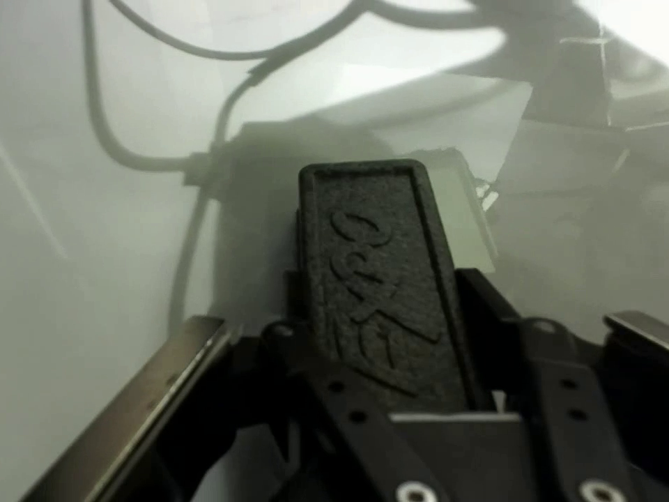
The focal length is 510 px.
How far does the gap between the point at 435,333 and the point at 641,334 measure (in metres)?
0.048

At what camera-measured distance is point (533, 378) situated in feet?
0.335

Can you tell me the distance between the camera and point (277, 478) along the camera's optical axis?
0.536 feet

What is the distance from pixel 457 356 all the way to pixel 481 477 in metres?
0.059

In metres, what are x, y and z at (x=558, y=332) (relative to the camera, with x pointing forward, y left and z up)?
(0.130, -0.055, -0.020)

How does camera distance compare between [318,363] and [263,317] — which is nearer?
[318,363]

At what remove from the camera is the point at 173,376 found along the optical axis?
10.0cm

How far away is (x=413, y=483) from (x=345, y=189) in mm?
119

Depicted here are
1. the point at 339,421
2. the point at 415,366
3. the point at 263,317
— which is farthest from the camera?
the point at 263,317

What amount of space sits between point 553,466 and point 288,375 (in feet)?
0.159

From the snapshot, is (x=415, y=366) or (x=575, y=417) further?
(x=415, y=366)

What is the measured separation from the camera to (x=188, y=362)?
0.104m

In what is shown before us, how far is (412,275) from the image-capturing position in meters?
0.159

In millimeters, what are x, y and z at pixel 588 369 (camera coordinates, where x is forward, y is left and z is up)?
(105, -50, -23)

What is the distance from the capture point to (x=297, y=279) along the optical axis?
15.6cm

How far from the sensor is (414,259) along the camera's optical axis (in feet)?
0.536

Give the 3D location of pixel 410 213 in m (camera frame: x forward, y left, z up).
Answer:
(0.175, -0.025, 0.013)

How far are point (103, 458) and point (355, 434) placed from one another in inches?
1.59

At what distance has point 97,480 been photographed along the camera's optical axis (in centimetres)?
7.5

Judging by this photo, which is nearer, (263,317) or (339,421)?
(339,421)

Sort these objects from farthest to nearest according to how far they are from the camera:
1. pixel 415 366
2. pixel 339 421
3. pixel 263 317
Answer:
pixel 263 317
pixel 415 366
pixel 339 421

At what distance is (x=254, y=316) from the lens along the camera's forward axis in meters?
0.197
